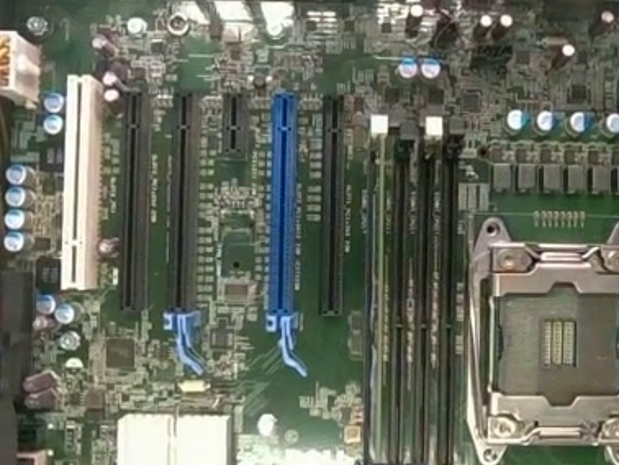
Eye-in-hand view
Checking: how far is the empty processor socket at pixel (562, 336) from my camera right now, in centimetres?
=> 26.2
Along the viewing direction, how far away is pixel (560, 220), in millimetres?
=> 267
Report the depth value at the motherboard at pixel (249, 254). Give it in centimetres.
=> 27.5
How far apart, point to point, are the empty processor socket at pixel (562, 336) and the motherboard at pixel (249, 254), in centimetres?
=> 13.6
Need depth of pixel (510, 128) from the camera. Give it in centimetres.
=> 26.5
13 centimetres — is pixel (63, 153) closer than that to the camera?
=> nope
